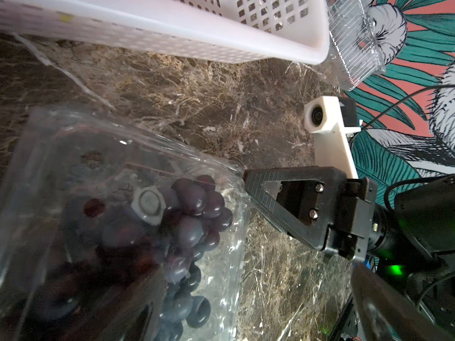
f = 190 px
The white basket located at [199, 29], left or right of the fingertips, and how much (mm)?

26 mm to the left.

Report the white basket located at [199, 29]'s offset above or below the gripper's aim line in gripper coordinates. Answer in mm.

Shift 101 mm up.

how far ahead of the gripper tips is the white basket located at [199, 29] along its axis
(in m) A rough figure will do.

0.04 m ahead.

